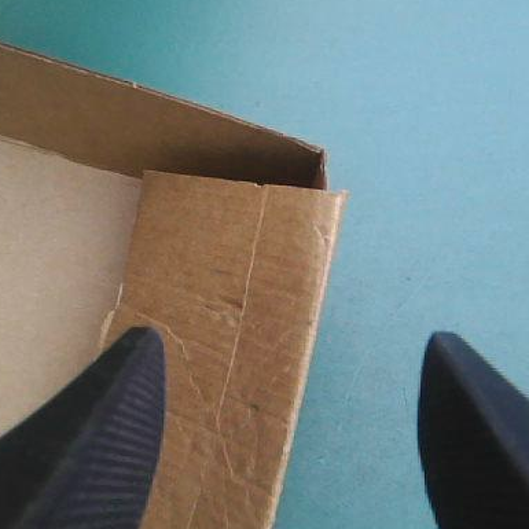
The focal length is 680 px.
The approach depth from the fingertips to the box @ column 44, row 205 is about 18 centimeters.
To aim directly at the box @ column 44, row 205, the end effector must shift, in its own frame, down.
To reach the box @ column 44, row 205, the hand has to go left.
